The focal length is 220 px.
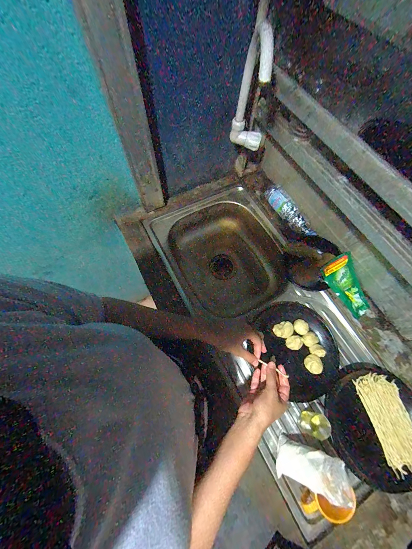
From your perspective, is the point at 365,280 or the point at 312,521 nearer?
the point at 312,521

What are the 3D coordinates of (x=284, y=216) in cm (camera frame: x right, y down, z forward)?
(27.3, -19.9, 76.7)

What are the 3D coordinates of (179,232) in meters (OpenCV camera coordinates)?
(-0.100, -0.158, 0.834)

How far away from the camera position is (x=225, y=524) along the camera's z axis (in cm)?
51.6

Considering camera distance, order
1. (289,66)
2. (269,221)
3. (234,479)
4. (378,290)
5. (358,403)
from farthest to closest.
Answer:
1. (269,221)
2. (378,290)
3. (358,403)
4. (289,66)
5. (234,479)

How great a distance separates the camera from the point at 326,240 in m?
0.699

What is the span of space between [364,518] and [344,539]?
0.061m

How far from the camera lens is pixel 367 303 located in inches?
26.34

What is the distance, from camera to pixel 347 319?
0.670 meters

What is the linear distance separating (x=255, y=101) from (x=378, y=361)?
0.772m

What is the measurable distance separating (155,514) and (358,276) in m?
0.734

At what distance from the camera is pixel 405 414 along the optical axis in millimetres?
568

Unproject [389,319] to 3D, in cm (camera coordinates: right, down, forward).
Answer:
(53.7, 13.2, 64.8)

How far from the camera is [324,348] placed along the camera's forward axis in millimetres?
618

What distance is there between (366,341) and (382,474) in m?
0.309

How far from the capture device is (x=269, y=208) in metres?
0.811

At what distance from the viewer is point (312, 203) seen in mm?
706

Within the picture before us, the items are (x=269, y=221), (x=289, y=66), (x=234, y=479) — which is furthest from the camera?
(x=269, y=221)

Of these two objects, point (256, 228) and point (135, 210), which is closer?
point (135, 210)

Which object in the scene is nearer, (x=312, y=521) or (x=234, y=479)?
(x=234, y=479)

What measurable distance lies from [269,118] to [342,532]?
0.988 metres

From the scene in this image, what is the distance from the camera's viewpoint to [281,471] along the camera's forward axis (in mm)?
511

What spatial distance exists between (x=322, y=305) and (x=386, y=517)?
48.7 centimetres
